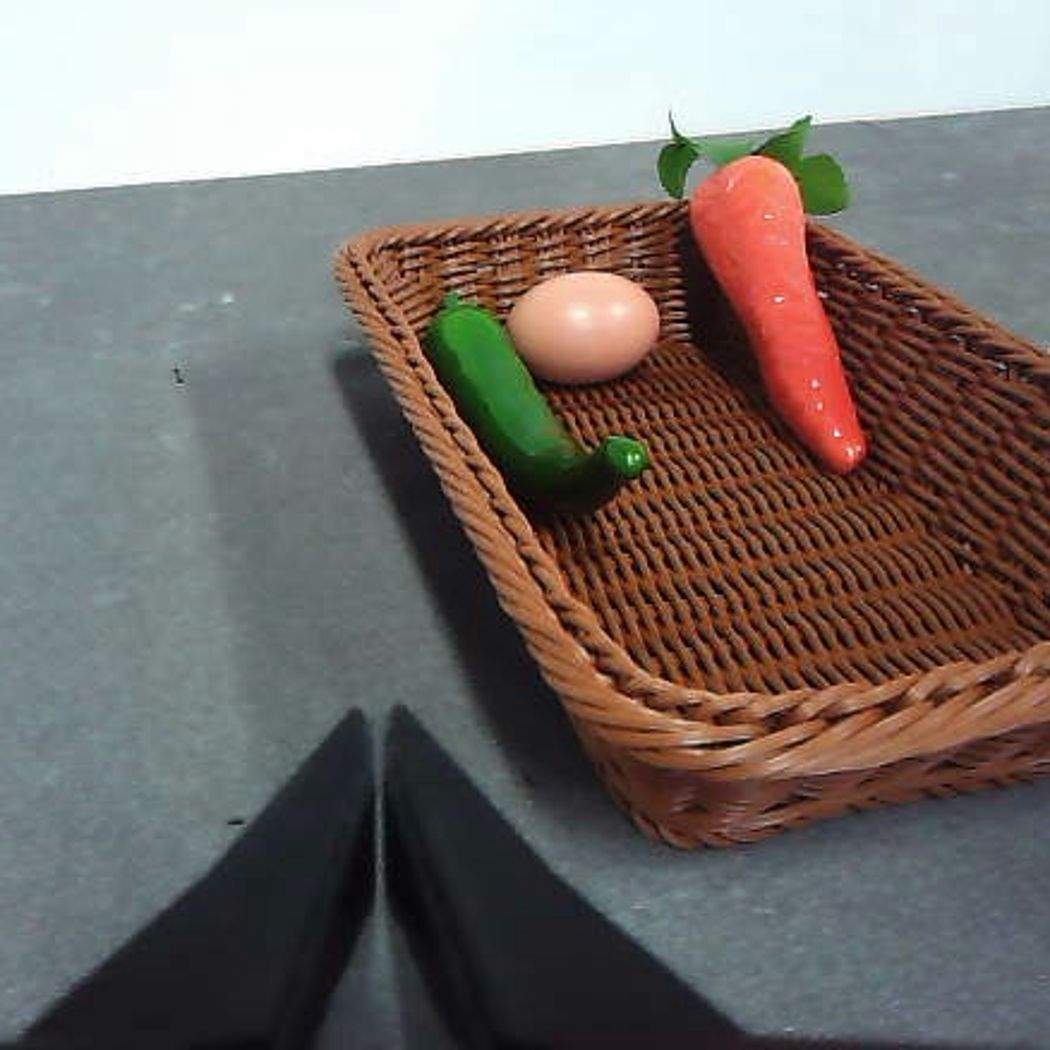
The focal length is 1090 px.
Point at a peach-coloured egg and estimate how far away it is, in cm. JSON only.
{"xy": [581, 327], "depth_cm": 41.1}
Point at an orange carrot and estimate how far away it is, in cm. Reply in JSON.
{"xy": [782, 296], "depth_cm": 39.8}
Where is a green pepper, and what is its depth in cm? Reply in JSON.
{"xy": [521, 403], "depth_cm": 36.6}
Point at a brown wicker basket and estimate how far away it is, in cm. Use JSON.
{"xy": [842, 598], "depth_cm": 31.5}
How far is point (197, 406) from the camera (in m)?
0.451
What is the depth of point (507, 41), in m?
0.734
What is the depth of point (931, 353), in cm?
36.2
